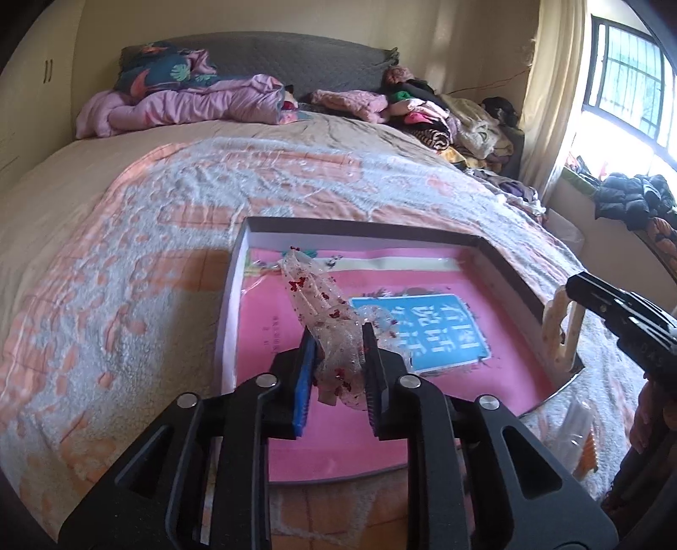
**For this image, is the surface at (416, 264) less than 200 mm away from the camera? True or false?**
false

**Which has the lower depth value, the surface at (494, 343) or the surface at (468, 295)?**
the surface at (494, 343)

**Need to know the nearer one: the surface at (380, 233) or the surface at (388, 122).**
the surface at (380, 233)

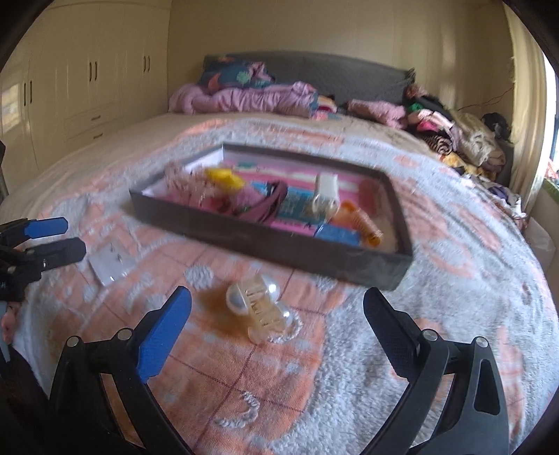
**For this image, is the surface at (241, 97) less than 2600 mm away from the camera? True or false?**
true

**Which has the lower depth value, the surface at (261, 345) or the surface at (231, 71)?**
the surface at (261, 345)

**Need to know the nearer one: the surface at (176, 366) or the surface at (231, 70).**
the surface at (176, 366)

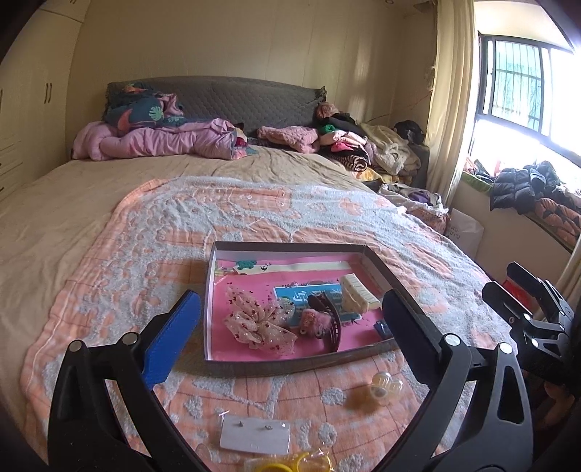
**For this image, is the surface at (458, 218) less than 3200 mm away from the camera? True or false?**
true

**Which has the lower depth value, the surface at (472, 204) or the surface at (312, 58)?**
the surface at (472, 204)

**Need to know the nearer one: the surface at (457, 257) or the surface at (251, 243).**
the surface at (251, 243)

